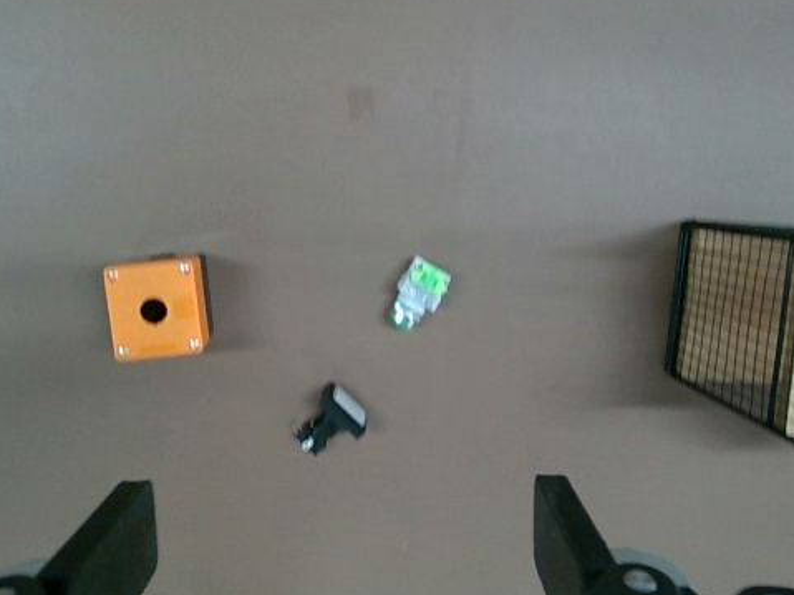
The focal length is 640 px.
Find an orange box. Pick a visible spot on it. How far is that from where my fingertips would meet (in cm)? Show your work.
Where the fingertips would meet: pixel (347, 492), depth ≈ 16.4 cm
Orange box: pixel (159, 295), depth ≈ 52.0 cm
Forward = object depth − fingertip depth = 52.0 − 16.4 = 35.6 cm
Right of the fingertips ≈ -17.5 cm
Down from the fingertips ≈ -2.4 cm
Distance = √(forward² + right² + down²) = √(35.6² + (-17.5)² + (-2.4)²) = 39.7 cm
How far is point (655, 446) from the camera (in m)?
0.66
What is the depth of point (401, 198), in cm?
59.7
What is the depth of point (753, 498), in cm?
67.5
